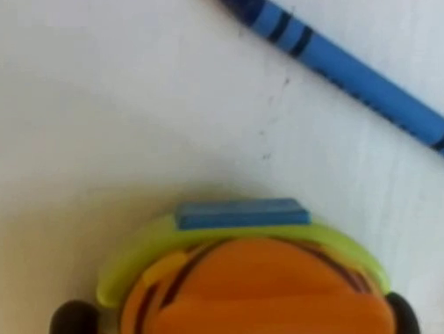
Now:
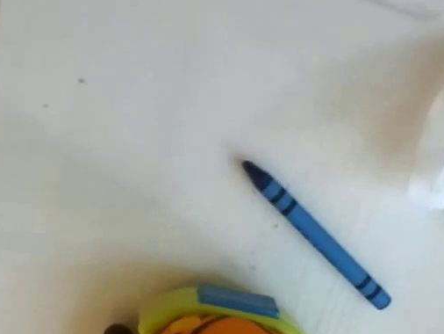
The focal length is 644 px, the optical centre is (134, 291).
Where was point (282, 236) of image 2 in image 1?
[302, 95]
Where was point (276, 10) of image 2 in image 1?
out of view
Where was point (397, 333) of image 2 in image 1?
out of view
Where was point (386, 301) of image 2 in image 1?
out of view
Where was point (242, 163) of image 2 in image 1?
out of view
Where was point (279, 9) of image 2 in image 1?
out of view
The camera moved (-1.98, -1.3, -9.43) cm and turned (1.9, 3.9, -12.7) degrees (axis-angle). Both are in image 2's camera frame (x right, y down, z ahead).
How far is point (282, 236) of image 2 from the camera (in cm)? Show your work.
In image 1: (302, 95)
Lens distortion: small
Corrected for the turn = (302, 95) rotated by (-1.9, -3.9, 12.7) degrees = (290, 157)
Disparity in y = 157 - 236 = -79 px
Pixels from centre = 157 - 291 = -134 px
Depth = (focal length × move down - pixels from centre × move ahead) / disparity = (644 × (-1.3) - (-134) × (-9.43)) / (-79) = (-837.2 - 1263.62) / (-79) = -2100.82 / (-79) = 26.6 cm
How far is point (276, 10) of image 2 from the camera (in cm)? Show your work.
In image 1: out of view, so can't triangulate
Depth by eye ≈ 23.4 cm
